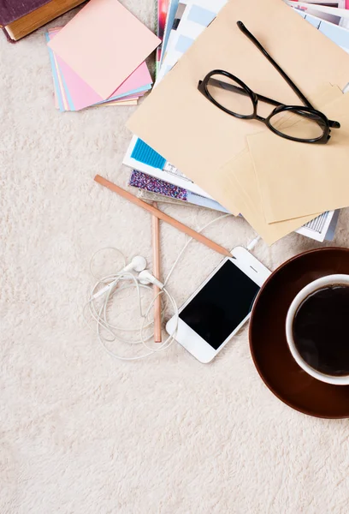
[request] What's the range from the camera to the wooden pencil located at (156,274)? (in centimeters) Return JSON.
[reply] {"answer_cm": 81.5}
[request] Edge to edge, how wide is the white smartphone? (in centimeters) Return JSON.
[reply] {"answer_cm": 6.2}
[request] what length is the eyeglasses
(in centimeters) Return JSON.
[reply] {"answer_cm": 14.0}
